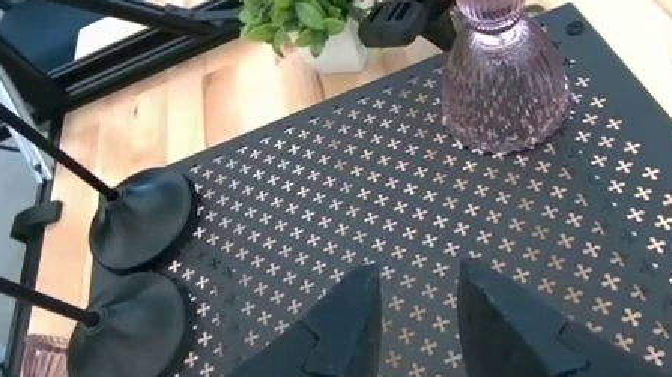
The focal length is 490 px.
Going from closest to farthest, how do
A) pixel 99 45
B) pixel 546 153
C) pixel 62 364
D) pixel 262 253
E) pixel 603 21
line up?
pixel 546 153, pixel 262 253, pixel 62 364, pixel 603 21, pixel 99 45

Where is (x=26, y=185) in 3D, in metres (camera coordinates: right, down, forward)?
(-0.396, -0.004, 0.659)

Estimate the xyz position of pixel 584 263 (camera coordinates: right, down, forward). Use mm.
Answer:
(105, 32, 198)

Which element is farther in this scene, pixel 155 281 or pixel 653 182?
pixel 155 281

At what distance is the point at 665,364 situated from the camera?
16.8 centimetres

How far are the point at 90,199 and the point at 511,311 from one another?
0.552 m

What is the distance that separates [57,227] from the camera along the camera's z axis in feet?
1.775

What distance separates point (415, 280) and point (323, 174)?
0.082m

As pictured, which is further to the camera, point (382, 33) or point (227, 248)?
point (382, 33)

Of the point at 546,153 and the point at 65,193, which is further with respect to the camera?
the point at 65,193

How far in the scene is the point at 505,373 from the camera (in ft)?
0.250

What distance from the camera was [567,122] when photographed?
235 mm

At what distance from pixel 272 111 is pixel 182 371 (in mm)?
326

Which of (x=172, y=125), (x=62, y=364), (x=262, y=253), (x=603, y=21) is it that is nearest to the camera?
(x=262, y=253)

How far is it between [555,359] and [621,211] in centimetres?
17.3

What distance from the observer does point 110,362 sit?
239mm

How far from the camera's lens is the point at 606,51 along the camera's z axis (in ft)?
0.818

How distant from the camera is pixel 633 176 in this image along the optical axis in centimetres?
20.9

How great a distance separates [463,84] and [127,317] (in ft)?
0.652

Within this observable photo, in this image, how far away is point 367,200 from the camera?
0.829 feet

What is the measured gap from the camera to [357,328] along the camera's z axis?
71 millimetres

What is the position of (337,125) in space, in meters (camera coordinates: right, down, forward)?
(0.001, -0.037, 0.287)

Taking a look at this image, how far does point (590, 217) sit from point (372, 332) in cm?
17.0
